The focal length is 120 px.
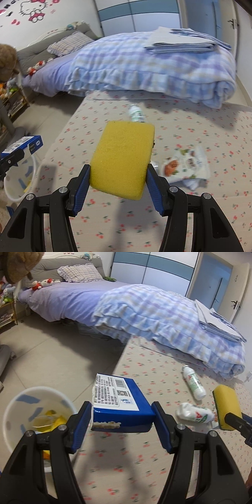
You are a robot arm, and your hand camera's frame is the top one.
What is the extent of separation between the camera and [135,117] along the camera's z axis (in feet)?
0.89

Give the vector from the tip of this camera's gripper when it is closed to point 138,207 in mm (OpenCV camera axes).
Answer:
(31, 92, 46)

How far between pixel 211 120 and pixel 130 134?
0.28m

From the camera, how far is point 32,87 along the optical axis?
3.324 feet

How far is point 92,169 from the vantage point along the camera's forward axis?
11.3 centimetres

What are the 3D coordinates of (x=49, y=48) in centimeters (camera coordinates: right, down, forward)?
(-102.7, -112.3, 116.3)

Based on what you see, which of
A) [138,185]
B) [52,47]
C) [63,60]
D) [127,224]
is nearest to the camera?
[138,185]

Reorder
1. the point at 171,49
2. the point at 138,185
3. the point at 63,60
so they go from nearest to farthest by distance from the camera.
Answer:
1. the point at 138,185
2. the point at 171,49
3. the point at 63,60

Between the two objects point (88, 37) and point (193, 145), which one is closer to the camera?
point (193, 145)

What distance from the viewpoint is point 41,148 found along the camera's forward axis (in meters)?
0.70

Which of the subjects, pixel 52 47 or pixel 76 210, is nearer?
pixel 76 210

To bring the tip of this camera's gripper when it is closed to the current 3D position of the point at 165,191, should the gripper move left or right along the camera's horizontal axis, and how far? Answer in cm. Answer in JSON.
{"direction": "right", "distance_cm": 3.4}

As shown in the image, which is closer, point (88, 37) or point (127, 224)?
point (127, 224)

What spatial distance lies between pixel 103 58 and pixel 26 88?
5.385 feet

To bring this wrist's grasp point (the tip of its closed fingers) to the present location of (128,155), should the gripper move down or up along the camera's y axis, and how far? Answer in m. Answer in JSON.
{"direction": "up", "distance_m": 0.019}

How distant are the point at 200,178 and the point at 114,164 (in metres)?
0.16

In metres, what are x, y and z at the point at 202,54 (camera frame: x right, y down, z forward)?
(0.210, -0.200, 0.232)

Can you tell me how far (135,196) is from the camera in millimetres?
94

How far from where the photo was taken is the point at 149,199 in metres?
0.18

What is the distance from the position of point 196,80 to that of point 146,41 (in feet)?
0.69

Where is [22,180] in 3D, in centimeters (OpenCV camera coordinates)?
(-41.7, 21.0, 30.6)

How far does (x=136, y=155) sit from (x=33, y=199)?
0.10 meters

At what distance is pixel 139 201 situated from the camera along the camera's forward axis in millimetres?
179

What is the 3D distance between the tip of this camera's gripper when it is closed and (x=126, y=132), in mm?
43

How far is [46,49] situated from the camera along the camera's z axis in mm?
1152

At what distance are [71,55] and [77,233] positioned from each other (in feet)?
4.25

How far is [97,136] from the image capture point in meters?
0.29
